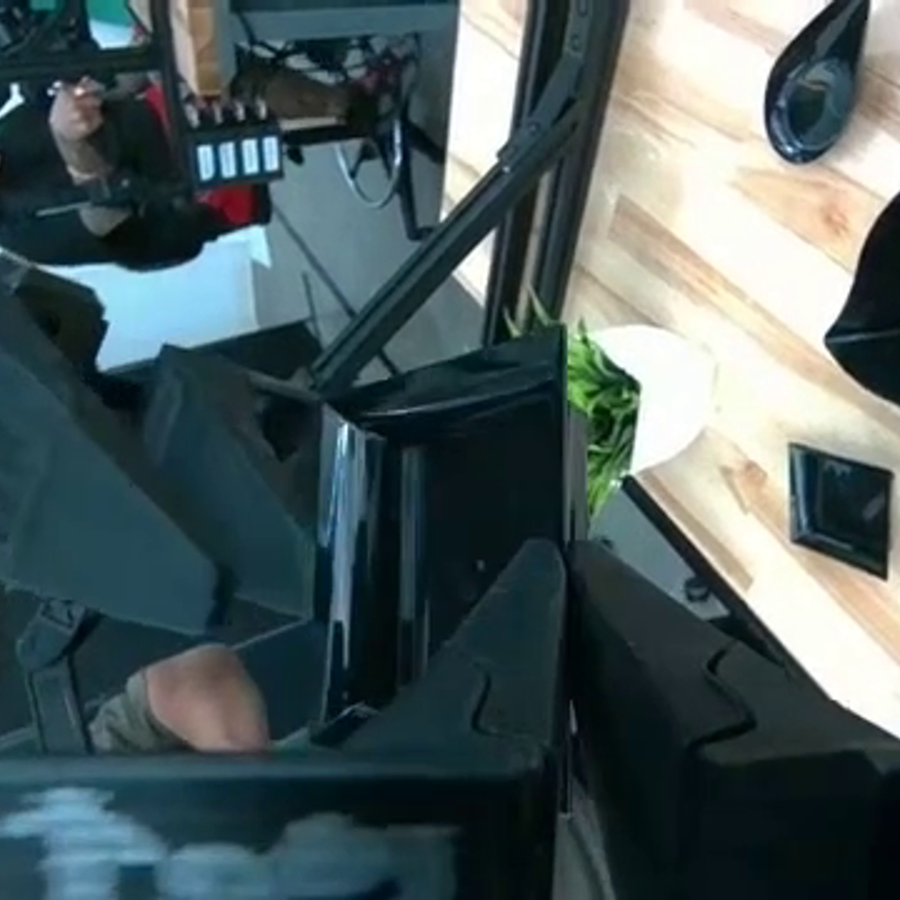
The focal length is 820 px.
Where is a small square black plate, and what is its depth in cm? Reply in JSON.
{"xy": [838, 486], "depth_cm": 42.7}
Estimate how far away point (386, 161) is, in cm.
243.7
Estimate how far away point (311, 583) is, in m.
0.146
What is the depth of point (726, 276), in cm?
46.8
